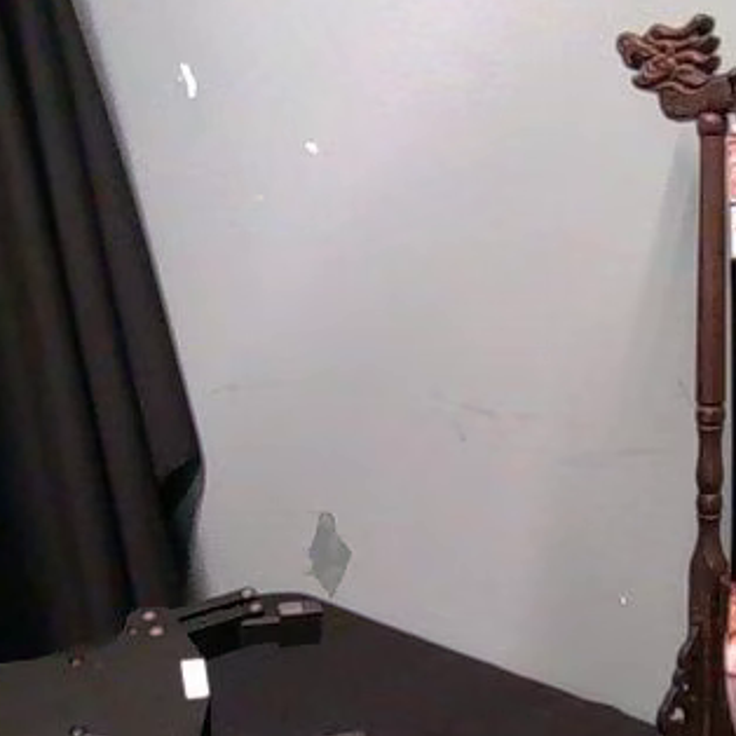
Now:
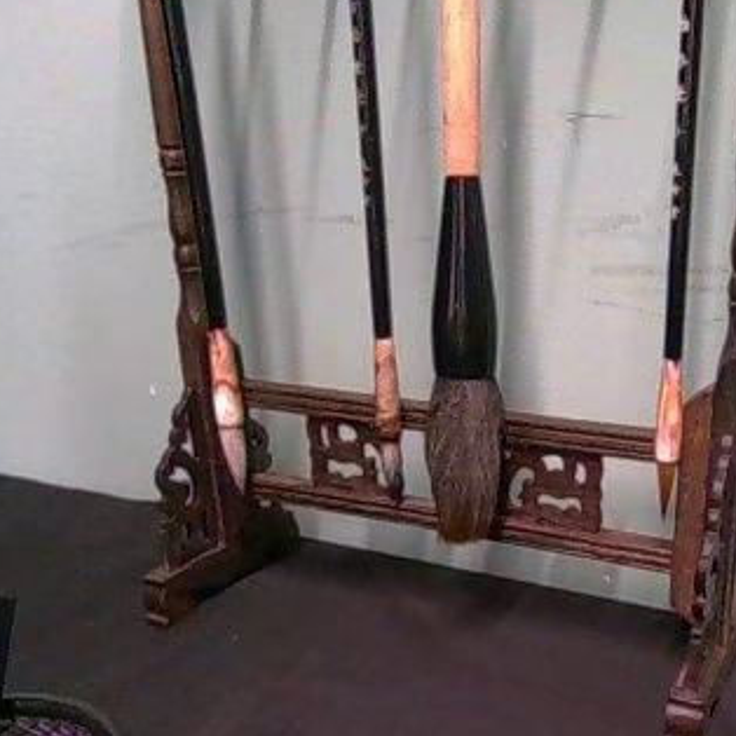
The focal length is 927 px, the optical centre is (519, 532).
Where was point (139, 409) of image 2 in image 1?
[603, 613]
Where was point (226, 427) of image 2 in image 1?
[734, 676]
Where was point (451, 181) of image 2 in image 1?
out of view
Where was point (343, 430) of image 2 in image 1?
out of view
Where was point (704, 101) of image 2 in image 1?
out of view
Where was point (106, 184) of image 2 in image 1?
[607, 410]
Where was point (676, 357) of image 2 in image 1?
out of view
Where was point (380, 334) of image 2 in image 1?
out of view
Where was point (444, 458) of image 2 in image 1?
out of view
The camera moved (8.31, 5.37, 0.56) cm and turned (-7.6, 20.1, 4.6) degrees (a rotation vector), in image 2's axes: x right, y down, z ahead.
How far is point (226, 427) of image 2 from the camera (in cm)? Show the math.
In image 1: (734, 676)
Lens distortion: small
Without the rotation = (734, 676) rotated by (7.6, -20.1, -4.6) degrees = (409, 545)
Disparity in x = 409 − 226 = 183 px
Pixels from centre = 409 − 519 = -110 px
Depth = (focal length × move right − pixels from centre × move ahead) ÷ disparity = (927 × 8.31 − (-110) × 0.56) ÷ 183 = (7703.37 − (-61.6)) ÷ 183 = 7764.97 ÷ 183 = 42.4 cm
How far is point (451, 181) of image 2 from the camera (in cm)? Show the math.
In image 1: out of view, so can't triangulate
Depth by eye ≈ 32.7 cm
